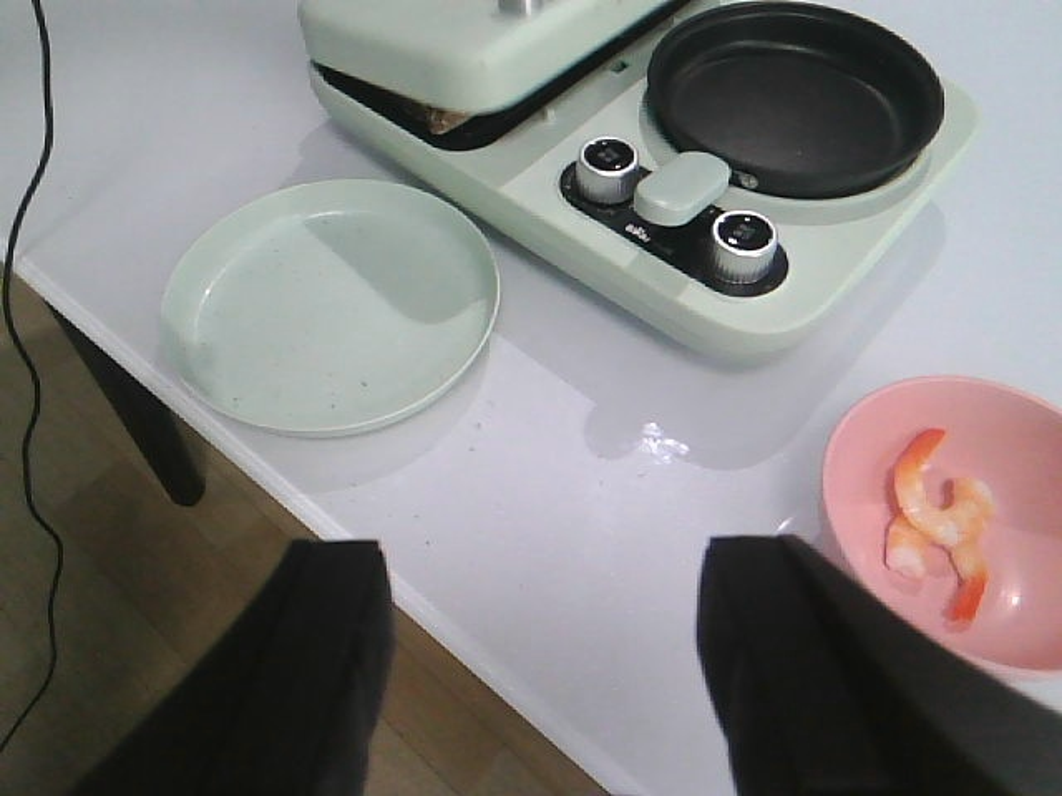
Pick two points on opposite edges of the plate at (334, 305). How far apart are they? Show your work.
Physical span ~ 18.4 cm
Edge pixels: (161, 307), (496, 307)
Span in the image = 496 - 161 = 335 px
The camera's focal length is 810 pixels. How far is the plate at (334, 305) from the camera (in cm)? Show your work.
Depth = focal length * physical span / span in the image = 810 * 18.4 / 335 = 44.5 cm
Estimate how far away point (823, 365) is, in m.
0.45
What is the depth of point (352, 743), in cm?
9.4
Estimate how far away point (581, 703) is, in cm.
34.9
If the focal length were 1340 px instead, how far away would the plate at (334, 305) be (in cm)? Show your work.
Depth = focal length * physical span / span in the image = 1340 * 18.4 / 335 = 73.6 cm
